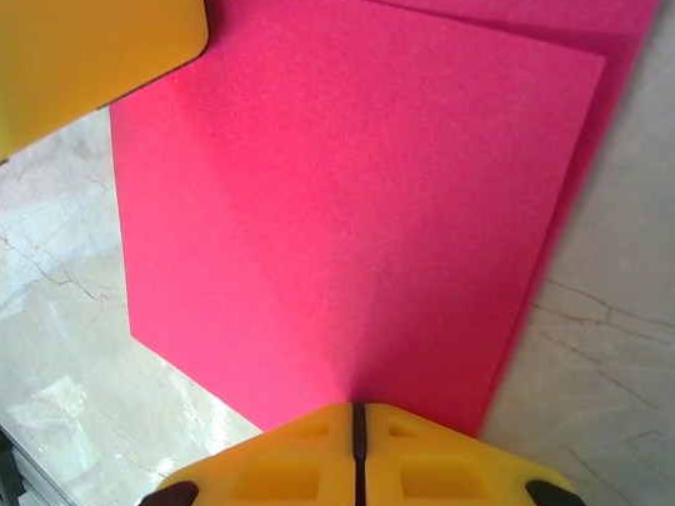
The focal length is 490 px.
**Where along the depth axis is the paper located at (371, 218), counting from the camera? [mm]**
approximately 74 millimetres

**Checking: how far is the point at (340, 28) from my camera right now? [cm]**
approximately 6.6 centimetres

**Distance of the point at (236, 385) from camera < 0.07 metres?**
no

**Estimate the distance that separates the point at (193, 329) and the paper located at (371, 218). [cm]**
approximately 6.3 centimetres

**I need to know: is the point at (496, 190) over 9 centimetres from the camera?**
no

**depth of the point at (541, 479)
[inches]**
approximately 2.5 inches

